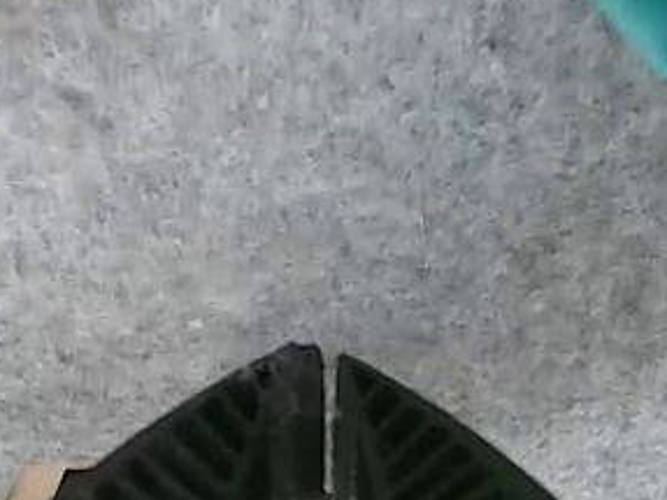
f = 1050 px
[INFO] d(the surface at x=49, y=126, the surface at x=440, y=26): 76 mm
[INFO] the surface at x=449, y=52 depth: 179 mm
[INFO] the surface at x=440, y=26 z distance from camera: 177 mm
